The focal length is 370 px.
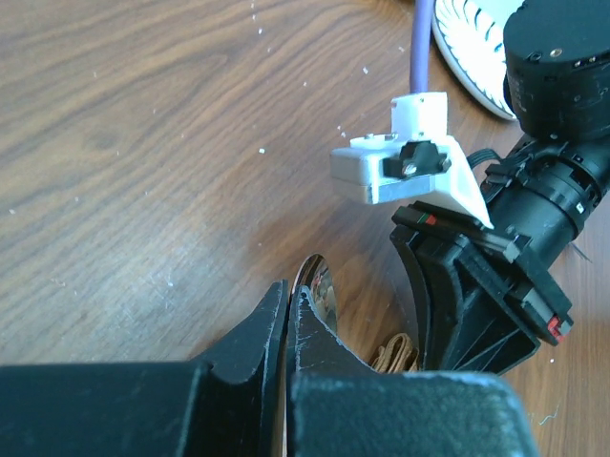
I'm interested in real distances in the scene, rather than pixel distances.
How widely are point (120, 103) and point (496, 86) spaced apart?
478mm

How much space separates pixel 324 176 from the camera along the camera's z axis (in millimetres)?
277

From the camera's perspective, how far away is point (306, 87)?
30.5 centimetres

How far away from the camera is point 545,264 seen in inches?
7.69

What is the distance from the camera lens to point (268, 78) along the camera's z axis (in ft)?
0.937

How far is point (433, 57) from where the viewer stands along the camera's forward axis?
0.446m

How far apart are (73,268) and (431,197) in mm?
177

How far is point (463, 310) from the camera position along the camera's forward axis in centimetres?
19.3

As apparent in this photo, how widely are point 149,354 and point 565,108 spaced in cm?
22.9

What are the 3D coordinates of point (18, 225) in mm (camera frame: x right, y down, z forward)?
(-129, -1, 168)

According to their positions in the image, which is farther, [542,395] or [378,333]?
[542,395]

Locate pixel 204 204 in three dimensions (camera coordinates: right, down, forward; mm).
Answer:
(-59, -14, 219)

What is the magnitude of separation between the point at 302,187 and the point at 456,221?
0.111m

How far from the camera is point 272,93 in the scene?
0.926 feet

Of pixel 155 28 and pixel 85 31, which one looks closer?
pixel 85 31

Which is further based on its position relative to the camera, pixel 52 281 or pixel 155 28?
pixel 155 28

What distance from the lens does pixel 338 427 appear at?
0.030m

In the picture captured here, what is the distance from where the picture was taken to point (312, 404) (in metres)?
0.032

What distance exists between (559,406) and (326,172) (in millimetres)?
296

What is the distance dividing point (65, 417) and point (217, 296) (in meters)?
0.175

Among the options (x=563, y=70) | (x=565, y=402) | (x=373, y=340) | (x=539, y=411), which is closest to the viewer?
(x=563, y=70)

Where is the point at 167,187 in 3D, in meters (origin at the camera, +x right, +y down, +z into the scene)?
(-0.078, -0.023, 0.211)

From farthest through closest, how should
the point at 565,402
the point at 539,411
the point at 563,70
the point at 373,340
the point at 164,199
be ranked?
the point at 565,402, the point at 539,411, the point at 373,340, the point at 164,199, the point at 563,70
